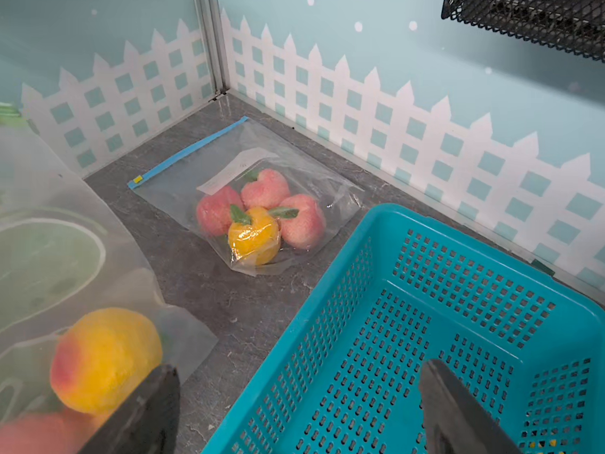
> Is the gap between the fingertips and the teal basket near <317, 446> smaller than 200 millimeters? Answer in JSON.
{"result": false}
